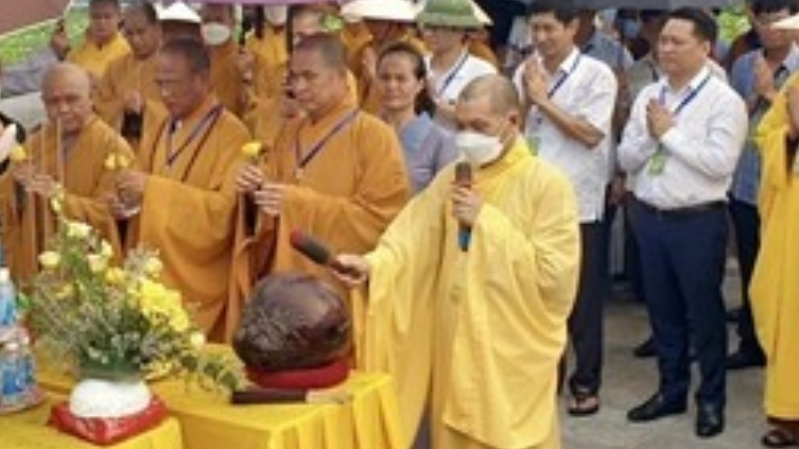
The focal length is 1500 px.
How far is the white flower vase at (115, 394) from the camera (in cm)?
347.1
